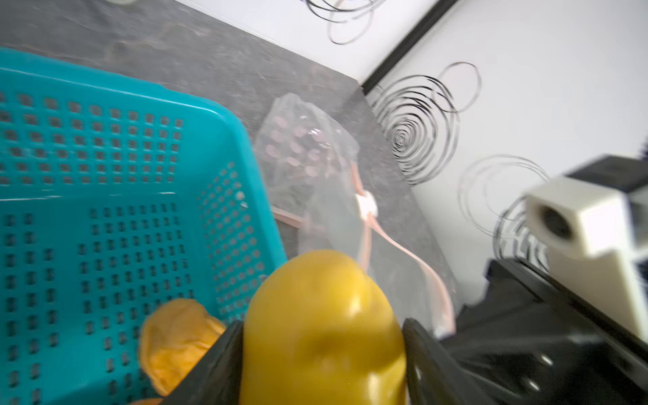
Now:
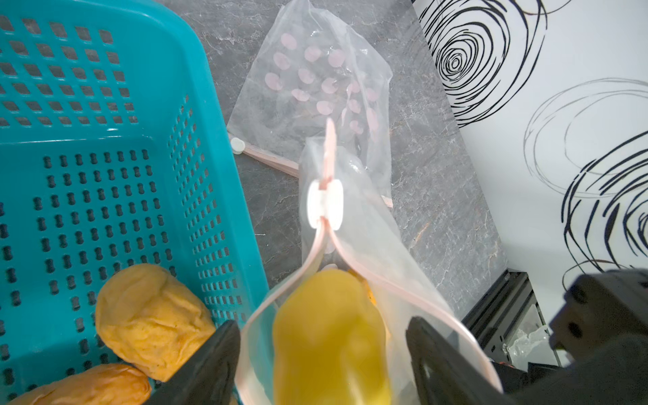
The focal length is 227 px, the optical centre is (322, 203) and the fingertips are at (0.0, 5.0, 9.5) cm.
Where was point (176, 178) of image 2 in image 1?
[204, 226]
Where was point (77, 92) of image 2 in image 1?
[139, 159]
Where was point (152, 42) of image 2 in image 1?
[209, 127]
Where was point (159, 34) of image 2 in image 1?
[216, 122]
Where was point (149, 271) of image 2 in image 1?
[191, 302]
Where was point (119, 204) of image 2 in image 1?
[151, 249]
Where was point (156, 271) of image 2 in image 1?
[196, 302]
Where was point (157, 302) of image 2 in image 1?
[201, 328]
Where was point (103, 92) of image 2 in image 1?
[158, 159]
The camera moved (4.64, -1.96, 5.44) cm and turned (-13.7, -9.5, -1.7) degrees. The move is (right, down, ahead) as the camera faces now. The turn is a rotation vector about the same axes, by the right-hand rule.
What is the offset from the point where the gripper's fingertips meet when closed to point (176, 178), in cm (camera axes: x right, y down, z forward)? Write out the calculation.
Same point in image 1: (204, 226)
Lens distortion: small
Corrected for the turn = (204, 226) rotated by (13.7, 9.5, 1.7) degrees = (248, 169)
Shift in x = 248 − 176 = 72 px
Pixels from centre = 248 − 322 = -74 px
Depth = (focal length × move right − pixels from centre × move ahead) / shift = (227 × 4.64 − (-74) × 5.44) / 72 = (1053.28 − (-402.56)) / 72 = 1455.84 / 72 = 20.2 cm
Right of the camera = (x − centre x) × depth / focal length = (176 − 322) × 20.2 / 227 = -13.0 cm
Down from the camera = (y − centre y) × depth / focal length = (178 − 203) × 20.2 / 227 = -2.2 cm
From the fingertips = (right, down, depth) − fingertips = (-13.0, -2.2, 20.2) − (0.0, 5.0, 9.5) = (-13.0, -7.2, 10.7) cm
If I closed now, would that point be between the fingertips? no
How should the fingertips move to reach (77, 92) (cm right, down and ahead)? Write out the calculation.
Same point in image 1: (139, 159)
Lens distortion: small
Corrected for the turn = (139, 159) rotated by (13.7, 9.5, 1.7) degrees = (185, 102)
Shift in x = 185 − 77 = 108 px
Pixels from centre = 185 − 322 = -137 px
Depth = (focal length × move right − pixels from centre × move ahead) / shift = (227 × 4.64 − (-137) × 5.44) / 108 = (1053.28 − (-745.28)) / 108 = 1798.56 / 108 = 16.7 cm
Right of the camera ≈ -18.0 cm
Down from the camera ≈ -7.7 cm
From the fingertips = (right, down, depth) − fingertips = (-18.0, -7.7, 16.7) − (0.0, 5.0, 9.5) = (-18.0, -12.7, 7.2) cm
If I closed now, would that point be between the fingertips? no
